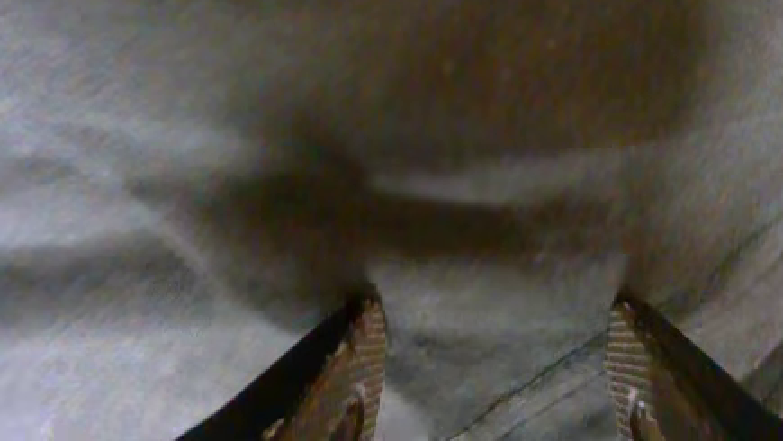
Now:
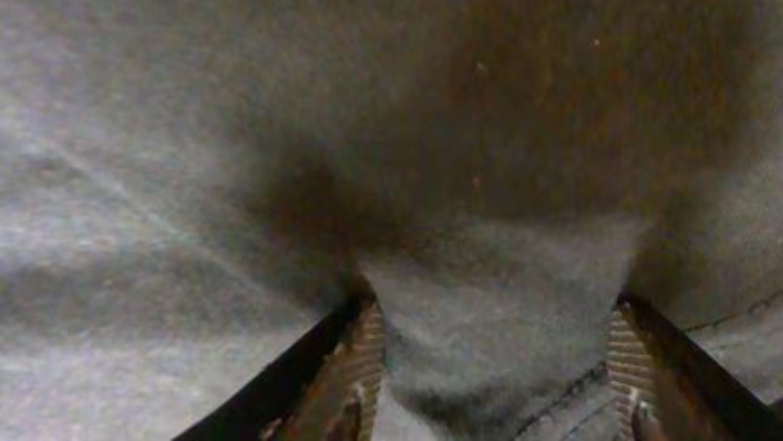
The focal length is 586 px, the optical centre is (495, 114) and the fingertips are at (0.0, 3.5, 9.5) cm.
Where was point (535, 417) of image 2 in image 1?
[504, 397]
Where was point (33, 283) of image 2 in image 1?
[13, 279]
